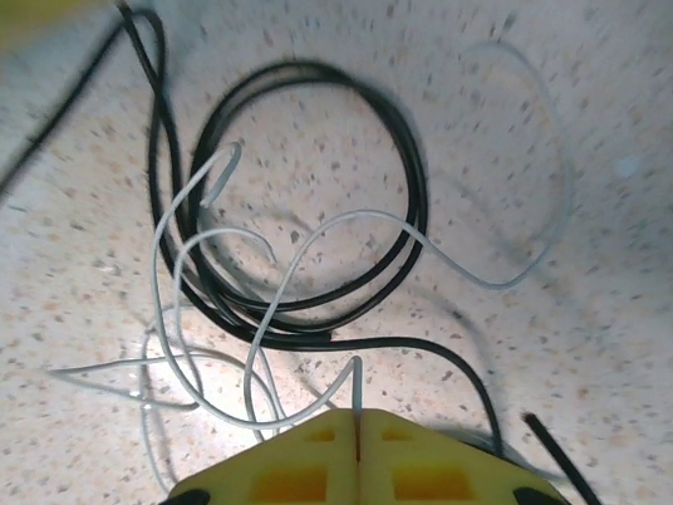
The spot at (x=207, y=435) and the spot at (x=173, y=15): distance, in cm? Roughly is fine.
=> 15 centimetres
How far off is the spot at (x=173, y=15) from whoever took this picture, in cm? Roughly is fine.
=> 18 centimetres
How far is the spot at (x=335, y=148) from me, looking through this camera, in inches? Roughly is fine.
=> 7 inches
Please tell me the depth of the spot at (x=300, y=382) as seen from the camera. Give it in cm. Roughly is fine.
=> 18 centimetres
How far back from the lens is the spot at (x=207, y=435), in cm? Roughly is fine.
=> 18 centimetres
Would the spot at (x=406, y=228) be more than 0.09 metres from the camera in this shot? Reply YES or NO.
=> YES
